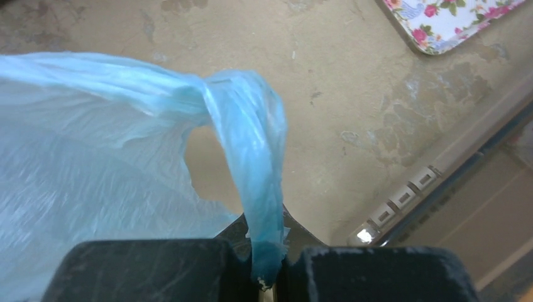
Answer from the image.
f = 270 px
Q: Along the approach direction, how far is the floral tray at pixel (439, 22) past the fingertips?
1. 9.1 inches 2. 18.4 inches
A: 1. 9.1 inches
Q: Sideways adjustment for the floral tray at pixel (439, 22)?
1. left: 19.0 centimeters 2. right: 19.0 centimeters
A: 2. right: 19.0 centimeters
